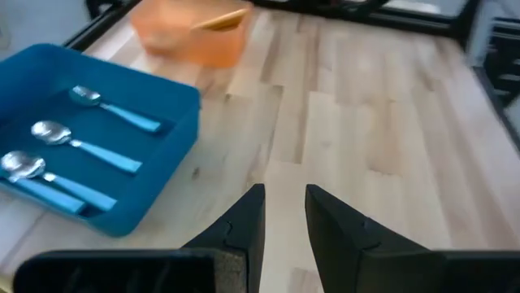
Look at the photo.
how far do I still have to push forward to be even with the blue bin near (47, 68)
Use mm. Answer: 286mm
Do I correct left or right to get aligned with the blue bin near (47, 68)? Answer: left
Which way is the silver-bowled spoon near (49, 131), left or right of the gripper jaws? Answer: left
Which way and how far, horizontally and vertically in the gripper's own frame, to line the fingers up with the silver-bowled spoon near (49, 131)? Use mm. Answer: left: 279mm and down: 36mm
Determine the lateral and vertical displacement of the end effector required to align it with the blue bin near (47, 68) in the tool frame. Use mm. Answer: left: 315mm and up: 36mm
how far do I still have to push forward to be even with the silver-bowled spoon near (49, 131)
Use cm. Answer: 21.8cm
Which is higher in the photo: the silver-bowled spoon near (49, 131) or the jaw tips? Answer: the silver-bowled spoon near (49, 131)
